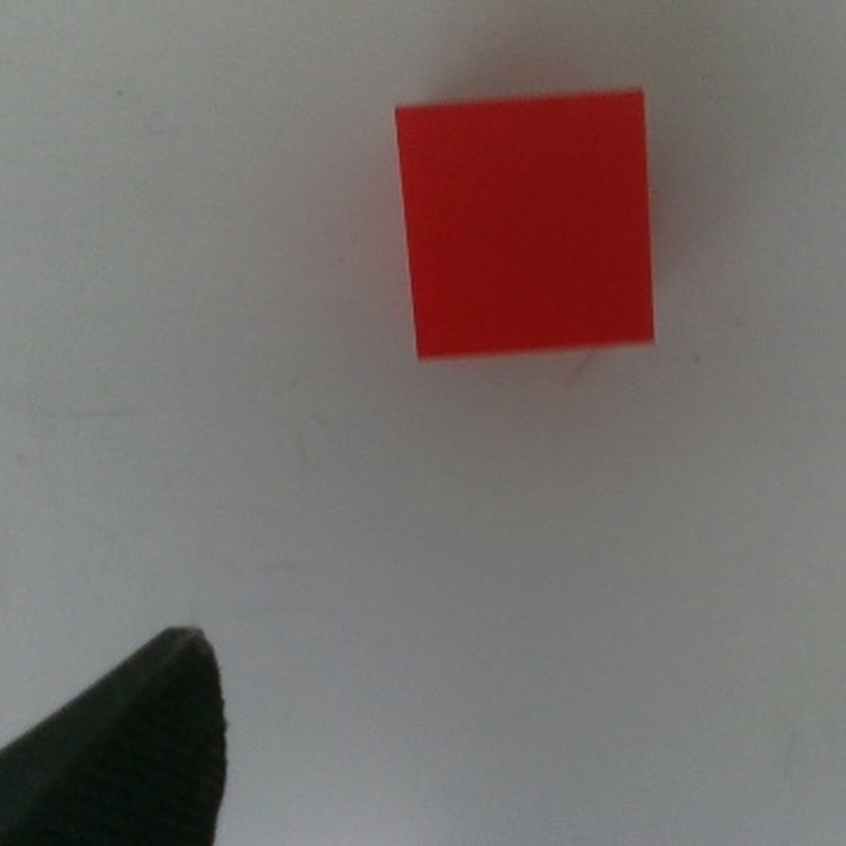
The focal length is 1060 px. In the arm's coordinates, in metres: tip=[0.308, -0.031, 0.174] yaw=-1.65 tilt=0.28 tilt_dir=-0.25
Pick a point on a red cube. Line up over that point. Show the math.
Red cube: at (525, 168)
Where the gripper would land: (486, 509)
Gap right in the picture: about 0.006 m
Gap up in the picture: about 0.075 m
Picture right, in the arm's axes = (cos(yaw), sin(yaw)) = (cos(-1.65), sin(-1.65)) = (-0.079, -0.997)
Picture up, in the arm's axes = (-sin(yaw), cos(yaw)) = (0.997, -0.079)
Move = gap right * picture right + gap up * picture up = 0.006 * (-0.079, -0.997) + 0.075 * (0.997, -0.079) = (0.074, -0.012) m
Target = tip + move = (0.308, -0.031) + (0.074, -0.012) = (0.382, -0.043) m
Length of the move = sqrt(0.074^2 + (-0.012)^2) = 0.075 m
Already lined up (within 0.02 m)? 0.075 >= 0.02, so no
